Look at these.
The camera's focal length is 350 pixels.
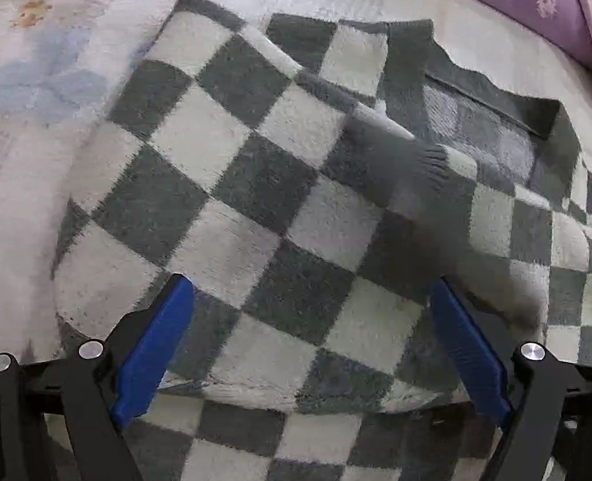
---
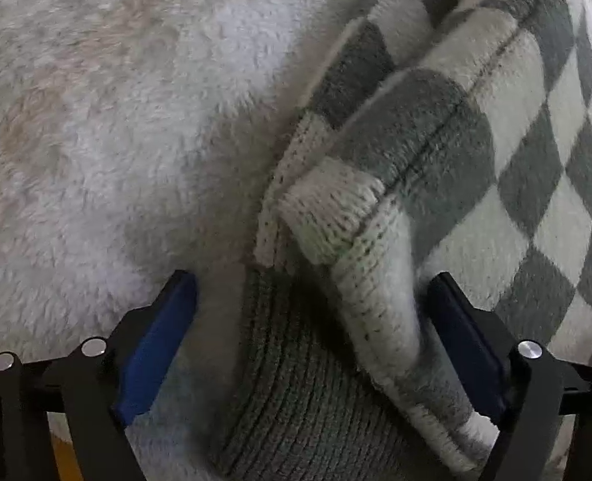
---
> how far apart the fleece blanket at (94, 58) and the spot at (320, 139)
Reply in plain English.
Estimated: 8.3 centimetres.
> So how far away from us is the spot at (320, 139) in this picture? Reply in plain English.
The depth is 11.6 centimetres.
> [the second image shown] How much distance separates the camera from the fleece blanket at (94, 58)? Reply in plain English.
Around 9.1 centimetres.
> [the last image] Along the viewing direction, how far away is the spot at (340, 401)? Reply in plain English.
11.5 centimetres from the camera.
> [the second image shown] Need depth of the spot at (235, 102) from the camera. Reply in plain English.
Maybe 11.0 centimetres.
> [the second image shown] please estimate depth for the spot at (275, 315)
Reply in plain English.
Depth: 11.0 centimetres.
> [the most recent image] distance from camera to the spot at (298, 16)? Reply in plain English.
Looks like 11.9 centimetres.
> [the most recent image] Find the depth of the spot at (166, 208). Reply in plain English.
Depth: 10.2 centimetres.
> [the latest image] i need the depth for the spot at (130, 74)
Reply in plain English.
Its depth is about 9.6 centimetres.
